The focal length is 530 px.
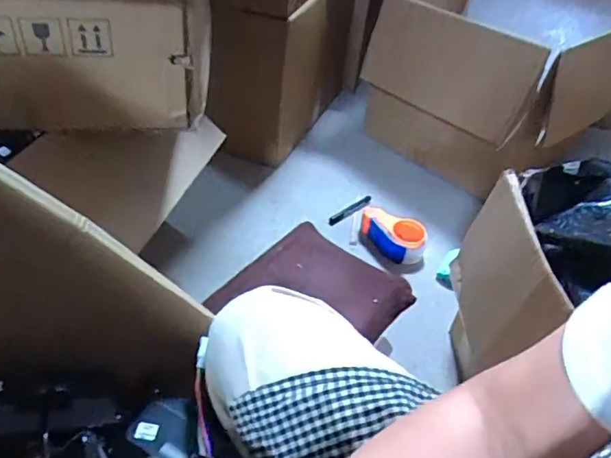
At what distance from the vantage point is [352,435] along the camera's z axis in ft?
1.413

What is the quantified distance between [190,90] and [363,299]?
0.426 meters

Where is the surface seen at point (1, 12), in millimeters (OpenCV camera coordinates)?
(-385, -273, 652)

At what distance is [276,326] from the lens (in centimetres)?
54.7

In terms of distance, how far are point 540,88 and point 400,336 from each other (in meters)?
0.641

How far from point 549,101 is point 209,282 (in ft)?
2.935

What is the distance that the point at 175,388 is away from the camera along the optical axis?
630mm

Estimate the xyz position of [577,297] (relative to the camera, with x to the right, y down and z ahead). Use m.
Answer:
(0.325, 0.083, 0.639)

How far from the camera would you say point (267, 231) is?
131.5 cm

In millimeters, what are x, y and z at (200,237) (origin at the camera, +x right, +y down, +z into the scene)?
(-246, 20, 1222)

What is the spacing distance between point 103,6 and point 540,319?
0.668m

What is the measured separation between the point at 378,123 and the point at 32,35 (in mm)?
1069

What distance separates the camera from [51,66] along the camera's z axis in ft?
2.258

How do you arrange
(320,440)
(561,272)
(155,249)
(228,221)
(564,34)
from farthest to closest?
1. (564,34)
2. (228,221)
3. (155,249)
4. (561,272)
5. (320,440)

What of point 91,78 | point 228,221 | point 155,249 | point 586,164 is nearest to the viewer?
point 91,78

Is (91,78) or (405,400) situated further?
(91,78)

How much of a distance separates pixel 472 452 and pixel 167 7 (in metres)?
0.625

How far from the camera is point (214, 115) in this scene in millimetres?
2028

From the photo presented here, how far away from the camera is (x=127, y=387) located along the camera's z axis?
2.013ft

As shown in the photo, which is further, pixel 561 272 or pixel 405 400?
pixel 561 272

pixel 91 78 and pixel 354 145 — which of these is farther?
pixel 354 145

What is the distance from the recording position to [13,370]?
564 millimetres

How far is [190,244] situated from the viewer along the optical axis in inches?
47.47
